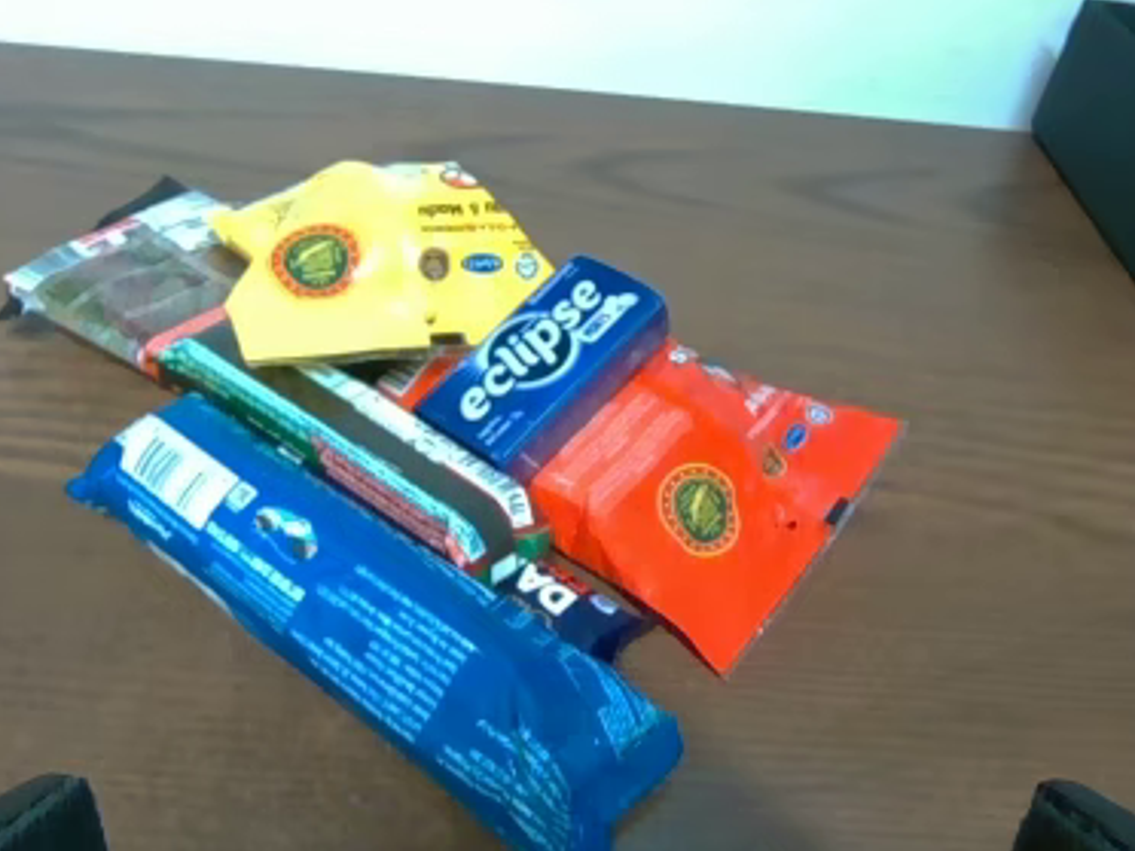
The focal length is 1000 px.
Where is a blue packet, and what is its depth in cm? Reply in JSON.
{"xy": [498, 706], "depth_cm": 22.7}
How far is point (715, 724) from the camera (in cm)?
27.1
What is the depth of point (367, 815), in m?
0.242
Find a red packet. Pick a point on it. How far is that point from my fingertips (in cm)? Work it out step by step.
Where the fingertips would meet: pixel (541, 830), depth ~ 9.5 cm
Red packet: pixel (697, 495), depth ~ 29.4 cm
Forward = object depth - fingertip depth = 29.4 - 9.5 = 19.9 cm
Right of the fingertips ~ 4.4 cm
Down from the fingertips ~ -2.9 cm
Total distance = sqrt(forward**2 + right**2 + down**2) = sqrt(19.9**2 + 4.4**2 + (-2.9)**2) = 20.6 cm
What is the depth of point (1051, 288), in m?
0.464
